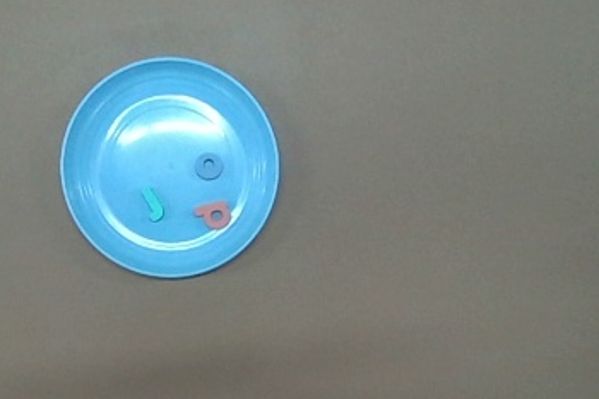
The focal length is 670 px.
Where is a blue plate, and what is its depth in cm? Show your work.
Location: (171, 156)
Edge pixels: (92, 90), (247, 245)
Span in the image = √((247 − 92)² + (245 − 90)²) = 219 px
Physical span ≈ 19.8 cm
Distance from the camera = focal length × physical span ÷ span in the image = 670 × 19.8 ÷ 219 = 60.6 cm
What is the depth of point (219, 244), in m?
0.623
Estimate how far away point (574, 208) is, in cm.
63.8
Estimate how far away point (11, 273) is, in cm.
63.5
